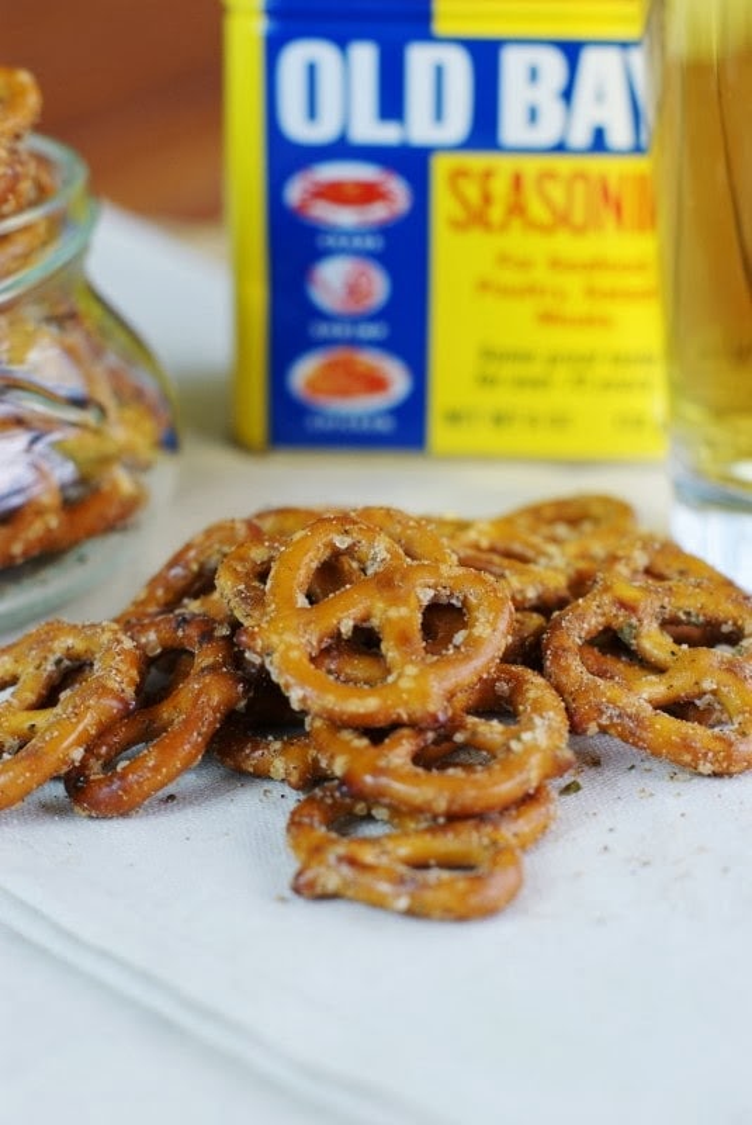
Question: Give the depth of the mini twist pretzel at (413,857) relative to the camera. [centimetres] Format: JSON
Answer: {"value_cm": 42.2}

